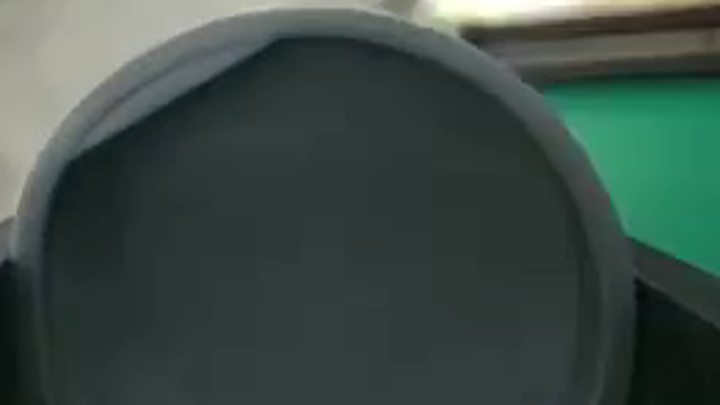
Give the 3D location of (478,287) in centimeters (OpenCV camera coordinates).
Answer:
(1.2, 0.9, 10.0)

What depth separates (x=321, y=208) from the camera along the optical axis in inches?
3.92

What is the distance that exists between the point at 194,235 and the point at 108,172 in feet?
0.04

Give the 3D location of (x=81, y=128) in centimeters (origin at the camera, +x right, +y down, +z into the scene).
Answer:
(-3.0, -0.8, 9.3)

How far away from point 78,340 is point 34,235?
0.01 metres

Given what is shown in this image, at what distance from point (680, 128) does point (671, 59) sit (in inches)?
2.43

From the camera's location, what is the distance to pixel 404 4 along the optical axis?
284.1 centimetres

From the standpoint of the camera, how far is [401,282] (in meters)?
0.10

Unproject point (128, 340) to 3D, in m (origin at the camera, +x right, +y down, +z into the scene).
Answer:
(-0.026, 0.016, 0.100)

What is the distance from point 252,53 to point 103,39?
3.87 m

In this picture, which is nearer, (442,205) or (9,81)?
(442,205)

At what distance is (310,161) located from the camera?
0.323 ft

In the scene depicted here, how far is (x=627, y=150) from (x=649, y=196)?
0.05m

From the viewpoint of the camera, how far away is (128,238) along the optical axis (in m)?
0.10

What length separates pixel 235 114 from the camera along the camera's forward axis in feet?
0.32

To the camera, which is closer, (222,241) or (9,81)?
(222,241)

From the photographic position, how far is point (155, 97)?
94mm

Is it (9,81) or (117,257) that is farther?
(9,81)

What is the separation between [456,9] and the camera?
80.4 centimetres

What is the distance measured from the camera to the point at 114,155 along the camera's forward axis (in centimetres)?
9.6
